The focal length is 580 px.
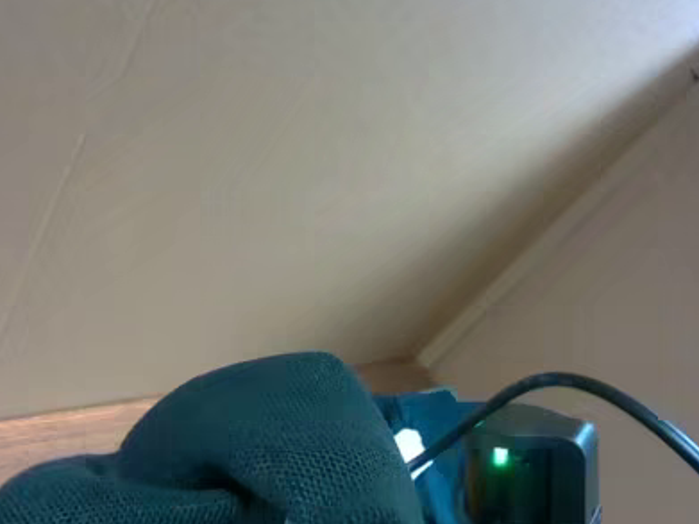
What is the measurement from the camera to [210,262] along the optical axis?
0.559 meters

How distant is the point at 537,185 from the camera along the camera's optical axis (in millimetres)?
859

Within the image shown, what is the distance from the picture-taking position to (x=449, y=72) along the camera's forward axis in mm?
562

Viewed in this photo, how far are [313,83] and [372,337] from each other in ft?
1.711

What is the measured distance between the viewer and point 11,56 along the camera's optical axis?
324mm

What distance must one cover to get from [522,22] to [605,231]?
0.468 meters

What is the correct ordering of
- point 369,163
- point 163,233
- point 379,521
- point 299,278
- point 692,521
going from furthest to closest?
1. point 692,521
2. point 299,278
3. point 369,163
4. point 163,233
5. point 379,521

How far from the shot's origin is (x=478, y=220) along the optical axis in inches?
32.71

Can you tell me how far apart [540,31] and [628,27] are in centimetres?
16.3

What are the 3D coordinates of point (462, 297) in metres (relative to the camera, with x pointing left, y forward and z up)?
(-0.192, 1.012, -0.062)

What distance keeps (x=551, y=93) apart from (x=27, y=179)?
1.873 feet

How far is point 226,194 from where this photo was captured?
50.4cm

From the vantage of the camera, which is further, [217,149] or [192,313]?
[192,313]

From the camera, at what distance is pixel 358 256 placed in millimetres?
716

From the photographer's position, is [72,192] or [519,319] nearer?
[72,192]

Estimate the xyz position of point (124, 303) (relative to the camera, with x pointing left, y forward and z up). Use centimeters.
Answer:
(21.1, 52.9, -3.8)

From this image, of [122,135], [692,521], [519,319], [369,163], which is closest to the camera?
[122,135]

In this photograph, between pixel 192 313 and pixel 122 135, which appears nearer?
pixel 122 135

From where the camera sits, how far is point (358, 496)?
7.8 centimetres

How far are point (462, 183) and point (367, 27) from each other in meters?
0.304

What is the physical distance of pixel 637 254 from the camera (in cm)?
90.2

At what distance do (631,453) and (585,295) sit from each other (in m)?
0.248

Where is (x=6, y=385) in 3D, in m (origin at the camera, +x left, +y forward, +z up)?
(0.319, 0.514, -0.114)
